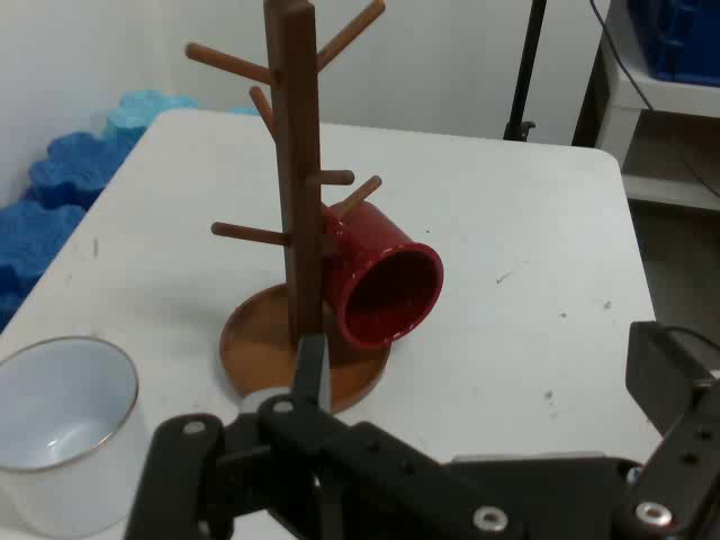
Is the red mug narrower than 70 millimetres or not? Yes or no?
no

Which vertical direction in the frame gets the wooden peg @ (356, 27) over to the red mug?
down

